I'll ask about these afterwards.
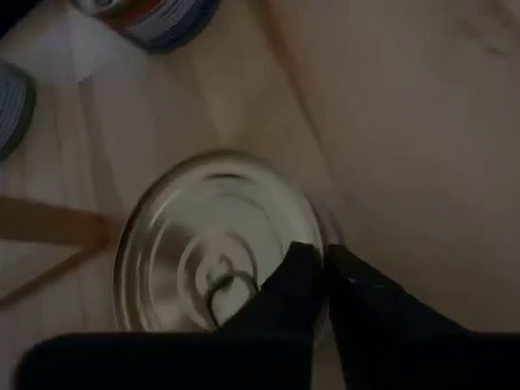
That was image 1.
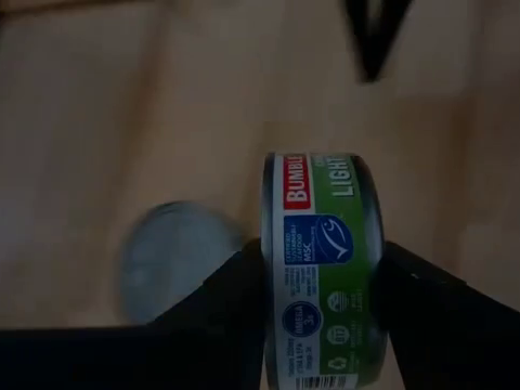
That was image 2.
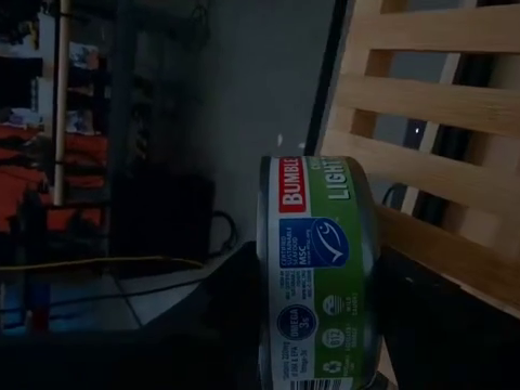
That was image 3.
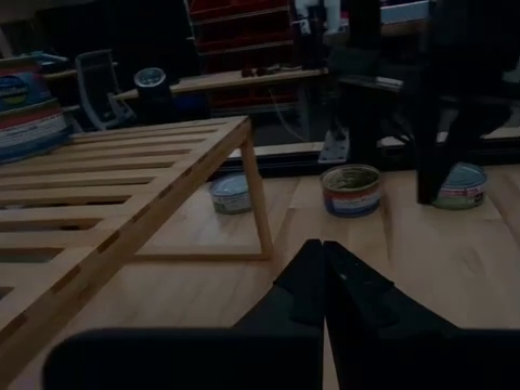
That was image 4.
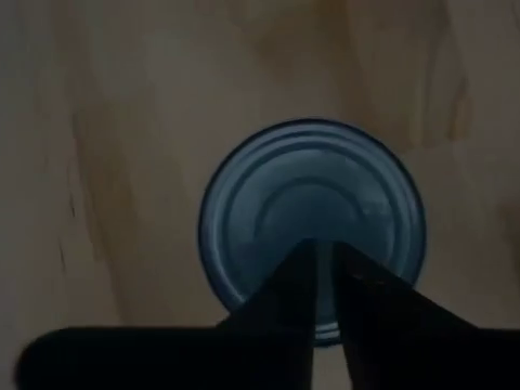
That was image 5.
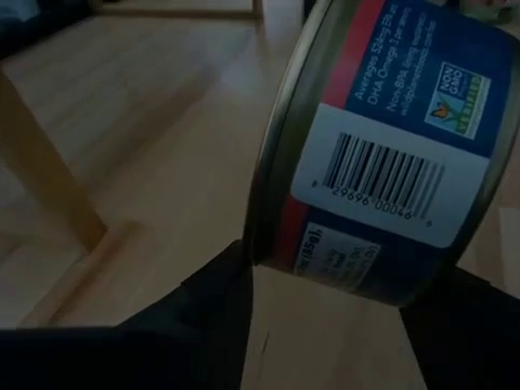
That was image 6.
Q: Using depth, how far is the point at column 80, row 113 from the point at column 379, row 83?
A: 33.2 cm
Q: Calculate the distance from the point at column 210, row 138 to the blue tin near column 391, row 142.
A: 23.4 cm
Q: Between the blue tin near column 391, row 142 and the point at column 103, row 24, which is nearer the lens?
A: the blue tin near column 391, row 142
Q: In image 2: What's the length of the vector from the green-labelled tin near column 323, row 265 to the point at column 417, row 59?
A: 19.6 cm
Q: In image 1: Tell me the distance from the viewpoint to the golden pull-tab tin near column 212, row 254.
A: 13.4 cm
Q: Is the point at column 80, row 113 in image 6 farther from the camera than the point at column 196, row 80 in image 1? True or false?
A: true
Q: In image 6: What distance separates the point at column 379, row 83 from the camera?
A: 6.3 cm
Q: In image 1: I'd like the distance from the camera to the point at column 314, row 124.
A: 15.8 cm
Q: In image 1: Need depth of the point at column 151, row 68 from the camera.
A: 22.2 cm
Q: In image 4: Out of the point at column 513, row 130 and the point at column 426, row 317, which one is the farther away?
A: the point at column 513, row 130
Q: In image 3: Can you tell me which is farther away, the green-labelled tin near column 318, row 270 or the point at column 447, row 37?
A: the point at column 447, row 37
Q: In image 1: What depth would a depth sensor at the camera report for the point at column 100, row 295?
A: 20.2 cm
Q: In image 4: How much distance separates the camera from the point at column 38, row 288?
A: 13.8 cm
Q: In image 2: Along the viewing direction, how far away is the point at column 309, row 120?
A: 24.6 cm
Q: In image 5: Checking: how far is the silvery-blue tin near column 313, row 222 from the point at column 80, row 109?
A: 12.9 cm
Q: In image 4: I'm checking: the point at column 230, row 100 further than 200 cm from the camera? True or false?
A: true
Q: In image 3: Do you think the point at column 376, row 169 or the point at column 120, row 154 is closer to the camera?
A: the point at column 376, row 169
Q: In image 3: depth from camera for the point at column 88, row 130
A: 242.1 cm
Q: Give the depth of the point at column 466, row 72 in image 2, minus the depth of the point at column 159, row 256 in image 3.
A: -195.9 cm
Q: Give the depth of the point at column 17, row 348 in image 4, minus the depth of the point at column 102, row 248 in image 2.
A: -17.4 cm
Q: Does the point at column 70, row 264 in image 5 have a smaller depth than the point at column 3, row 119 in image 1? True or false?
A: true
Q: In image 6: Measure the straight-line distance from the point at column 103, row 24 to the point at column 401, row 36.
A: 53.2 cm
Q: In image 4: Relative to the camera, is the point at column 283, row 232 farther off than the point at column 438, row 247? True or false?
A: true
